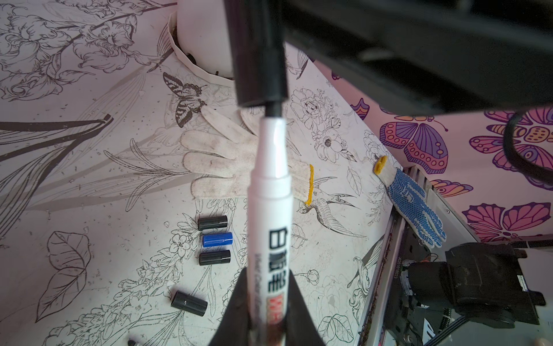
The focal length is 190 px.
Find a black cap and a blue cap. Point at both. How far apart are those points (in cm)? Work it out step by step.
Black cap: pixel (183, 302), depth ≈ 19.4 cm
Blue cap: pixel (217, 239), depth ≈ 22.9 cm
Difference in the image plane ≈ 5.3 cm
Depth difference = 22.9 − 19.4 = 3.5 cm
Straight-line distance = √(difference in the image plane² + depth difference²) = √(5.3² + 3.5²) = 6.4 cm
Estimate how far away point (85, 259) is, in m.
0.18
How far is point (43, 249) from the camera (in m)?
0.17
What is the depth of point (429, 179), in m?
0.53
